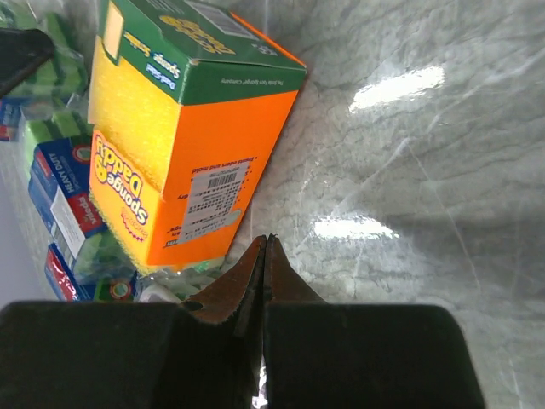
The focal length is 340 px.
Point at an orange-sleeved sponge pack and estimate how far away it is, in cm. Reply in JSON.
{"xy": [193, 91], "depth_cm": 12.0}
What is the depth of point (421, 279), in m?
0.153
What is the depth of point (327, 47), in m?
0.153
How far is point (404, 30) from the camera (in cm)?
13.1
